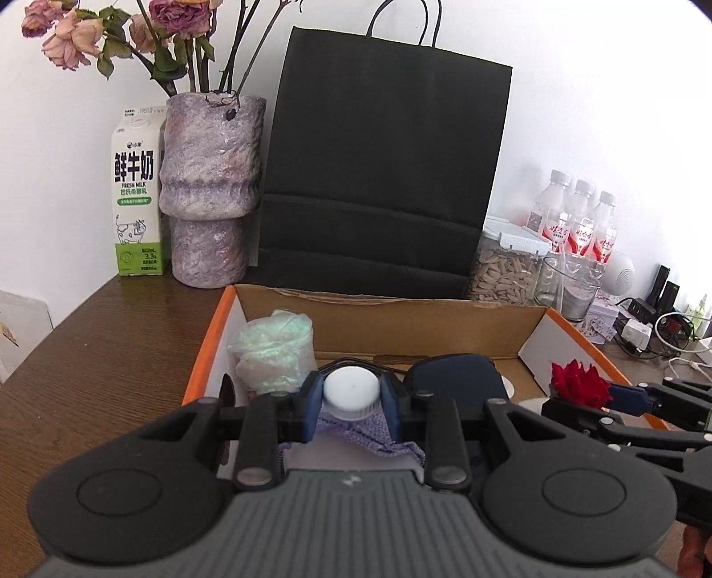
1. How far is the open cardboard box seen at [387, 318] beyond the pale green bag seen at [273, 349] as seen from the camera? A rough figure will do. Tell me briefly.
My estimate is 10 cm.
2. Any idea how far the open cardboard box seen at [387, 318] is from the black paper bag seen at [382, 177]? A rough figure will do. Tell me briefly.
I get 16 cm.
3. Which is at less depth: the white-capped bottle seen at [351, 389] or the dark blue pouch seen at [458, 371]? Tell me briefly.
That would be the white-capped bottle.
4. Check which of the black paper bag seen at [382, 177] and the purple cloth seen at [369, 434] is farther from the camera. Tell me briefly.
The black paper bag, by depth.
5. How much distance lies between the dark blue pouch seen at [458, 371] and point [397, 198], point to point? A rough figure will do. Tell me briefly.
About 23 cm.
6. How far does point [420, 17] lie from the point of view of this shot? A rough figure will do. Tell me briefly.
Close to 34 cm.
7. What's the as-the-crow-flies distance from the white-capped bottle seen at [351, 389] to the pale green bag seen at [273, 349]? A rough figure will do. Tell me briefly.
It's about 9 cm.
